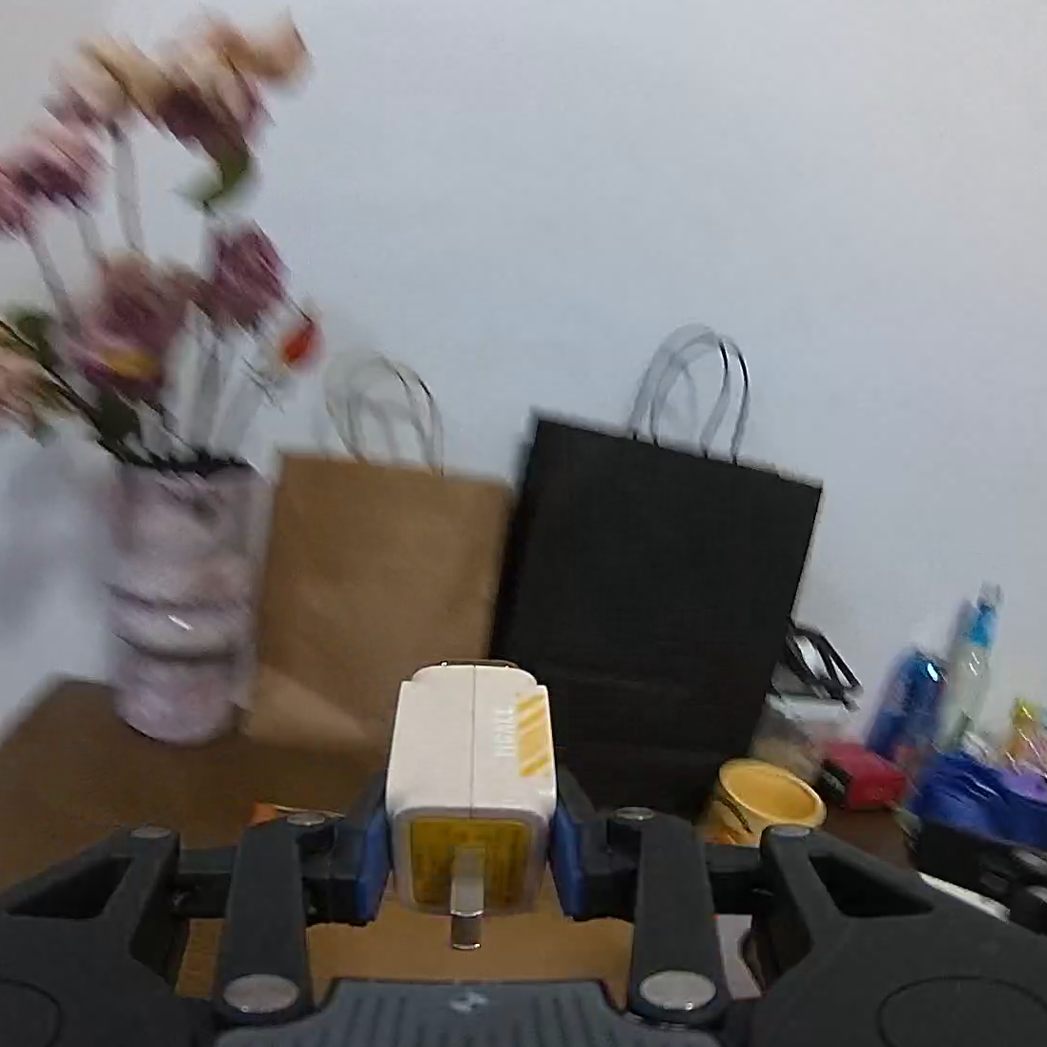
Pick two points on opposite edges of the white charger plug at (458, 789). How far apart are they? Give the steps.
Physical span ≈ 3.2 cm
Endpoints: (385, 789), (556, 789)
Span in the image = 556 - 385 = 171 px
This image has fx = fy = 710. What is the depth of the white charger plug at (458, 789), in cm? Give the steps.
Depth = focal length · physical span / span in the image = 710 · 3.2 / 171 = 13.3 cm
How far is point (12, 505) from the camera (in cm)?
62.5
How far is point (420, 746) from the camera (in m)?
0.140
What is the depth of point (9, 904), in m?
0.069
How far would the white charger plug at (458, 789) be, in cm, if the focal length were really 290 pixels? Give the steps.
Depth = focal length · physical span / span in the image = 290 · 3.2 / 171 = 5.4 cm
